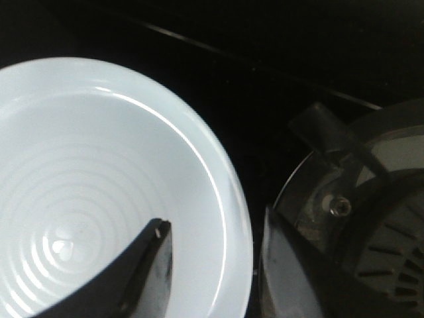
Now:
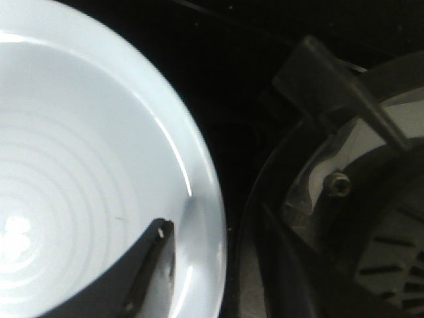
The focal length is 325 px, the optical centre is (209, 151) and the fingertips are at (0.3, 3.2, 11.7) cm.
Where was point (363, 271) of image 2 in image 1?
[361, 274]
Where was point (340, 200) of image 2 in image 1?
[344, 219]
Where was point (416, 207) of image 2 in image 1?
[400, 223]
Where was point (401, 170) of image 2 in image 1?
[389, 195]
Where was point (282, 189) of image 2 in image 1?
[296, 209]
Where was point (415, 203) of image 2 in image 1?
[399, 220]
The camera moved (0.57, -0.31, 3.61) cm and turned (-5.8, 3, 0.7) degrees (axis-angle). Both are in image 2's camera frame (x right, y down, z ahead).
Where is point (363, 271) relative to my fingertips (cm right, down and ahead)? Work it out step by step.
In image 1: (361, 274)
Lens distortion: small
Without the rotation = (361, 274) rotated by (5.8, -3, -0.7) degrees = (338, 234)
Parallax in y = 234 − 271 = -37 px
Pixels from centre = 234 − 151 = 83 px
Depth = (focal length × move down − pixels from centre × move ahead) ÷ parallax = (325 × (-0.31) − 83 × 3.61) ÷ (-37) = (-100.75 − 299.63) ÷ (-37) = -400.38 ÷ (-37) = 10.8 cm
Right of the camera = (x − centre x) × depth ÷ focal length = (363 − 209) × 10.8 ÷ 325 = 5.1 cm
Down from the camera = (y − centre y) × depth ÷ focal length = (271 − 151) × 10.8 ÷ 325 = 4.0 cm
Offset = (right, down, depth) − fingertips = (5.1, 4.0, 10.8) − (0.3, 3.2, 11.7) = (4.8, 0.8, -0.9) cm
If I closed now, would that point be between the fingertips? maybe
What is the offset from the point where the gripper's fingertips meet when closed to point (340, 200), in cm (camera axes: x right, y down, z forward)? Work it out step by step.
In image 1: (344, 219)
Lens distortion: small
Without the rotation = (344, 219) rotated by (5.8, -3, -0.7) degrees = (323, 183)
Parallax in x = 323 − 340 = -17 px
Pixels from centre = 323 − 209 = 114 px
Depth = (focal length × move right − pixels from centre × move ahead) ÷ parallax = (325 × 0.57 − 114 × 3.61) ÷ (-17) = (185.25 − 411.54) ÷ (-17) = -226.29 ÷ (-17) = 13.3 cm
Right of the camera = (x − centre x) × depth ÷ focal length = (340 − 209) × 13.3 ÷ 325 = 5.4 cm
Down from the camera = (y − centre y) × depth ÷ focal length = (200 − 151) × 13.3 ÷ 325 = 2.0 cm
Offset = (right, down, depth) − fingertips = (5.4, 2.0, 13.3) − (0.3, 3.2, 11.7) = (5.1, -1.2, 1.6) cm
If I closed now, would that point be between the fingertips? no
